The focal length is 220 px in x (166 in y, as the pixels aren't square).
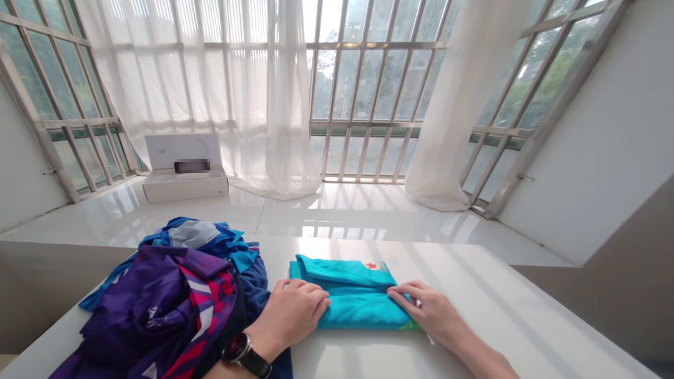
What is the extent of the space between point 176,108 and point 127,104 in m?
0.237

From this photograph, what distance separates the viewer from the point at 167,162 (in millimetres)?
911

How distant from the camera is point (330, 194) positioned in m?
1.311

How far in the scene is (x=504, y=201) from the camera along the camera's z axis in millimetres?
991

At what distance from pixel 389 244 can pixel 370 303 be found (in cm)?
25.1

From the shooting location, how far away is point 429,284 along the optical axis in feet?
1.778

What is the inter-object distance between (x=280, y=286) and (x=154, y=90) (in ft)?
3.967

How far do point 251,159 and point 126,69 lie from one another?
772mm

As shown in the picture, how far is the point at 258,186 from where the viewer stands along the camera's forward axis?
106.4cm

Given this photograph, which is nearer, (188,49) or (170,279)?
(170,279)

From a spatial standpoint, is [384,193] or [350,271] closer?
[350,271]

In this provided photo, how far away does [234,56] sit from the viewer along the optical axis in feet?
2.647

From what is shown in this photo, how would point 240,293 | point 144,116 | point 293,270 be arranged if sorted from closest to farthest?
point 240,293 < point 293,270 < point 144,116

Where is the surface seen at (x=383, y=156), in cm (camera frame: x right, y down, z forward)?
(24.6, -24.2, 128.4)

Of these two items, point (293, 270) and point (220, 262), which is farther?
point (293, 270)

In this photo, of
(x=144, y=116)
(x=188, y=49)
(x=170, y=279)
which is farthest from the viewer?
(x=144, y=116)

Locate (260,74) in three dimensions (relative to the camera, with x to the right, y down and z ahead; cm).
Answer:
(-32.4, -66.4, 85.0)

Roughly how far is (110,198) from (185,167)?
482mm

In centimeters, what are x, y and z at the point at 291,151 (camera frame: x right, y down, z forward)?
(-22.6, -25.3, 105.8)

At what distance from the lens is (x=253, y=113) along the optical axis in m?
0.920

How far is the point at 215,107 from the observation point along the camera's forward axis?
3.030ft

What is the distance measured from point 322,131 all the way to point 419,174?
53.4 cm

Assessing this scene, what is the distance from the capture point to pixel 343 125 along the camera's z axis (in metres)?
1.100
